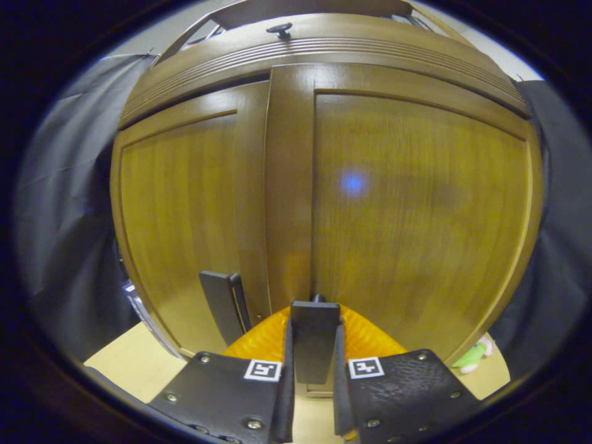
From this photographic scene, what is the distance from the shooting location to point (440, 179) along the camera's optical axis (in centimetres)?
11.7

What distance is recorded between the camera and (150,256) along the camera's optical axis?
0.670ft

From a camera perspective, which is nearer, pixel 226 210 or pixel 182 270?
pixel 226 210

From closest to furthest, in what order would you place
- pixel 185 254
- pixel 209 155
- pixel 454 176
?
pixel 454 176 < pixel 209 155 < pixel 185 254

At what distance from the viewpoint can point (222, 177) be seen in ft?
0.51

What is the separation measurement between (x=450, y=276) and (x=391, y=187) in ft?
0.37

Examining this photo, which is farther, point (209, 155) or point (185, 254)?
point (185, 254)

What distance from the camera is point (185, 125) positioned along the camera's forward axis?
14.7 cm

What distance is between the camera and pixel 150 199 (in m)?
0.18

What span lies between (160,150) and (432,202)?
0.26m

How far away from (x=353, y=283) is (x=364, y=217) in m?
0.07

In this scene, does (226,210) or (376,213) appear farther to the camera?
(226,210)

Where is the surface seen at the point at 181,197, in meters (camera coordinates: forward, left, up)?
(0.168, 0.112, 0.028)

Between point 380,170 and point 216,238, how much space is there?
0.500 feet

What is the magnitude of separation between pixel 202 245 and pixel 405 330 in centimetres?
23.5

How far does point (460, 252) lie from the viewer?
12.6cm

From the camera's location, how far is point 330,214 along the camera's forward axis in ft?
0.46

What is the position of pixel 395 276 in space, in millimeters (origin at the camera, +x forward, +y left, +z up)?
(144, -83, -52)

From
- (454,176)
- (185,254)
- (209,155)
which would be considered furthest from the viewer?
(185,254)

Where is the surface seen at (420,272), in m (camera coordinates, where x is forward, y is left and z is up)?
(0.138, -0.106, -0.049)

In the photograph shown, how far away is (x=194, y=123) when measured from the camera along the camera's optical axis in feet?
0.48

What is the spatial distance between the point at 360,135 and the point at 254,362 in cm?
16.7

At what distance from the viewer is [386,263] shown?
0.14 metres
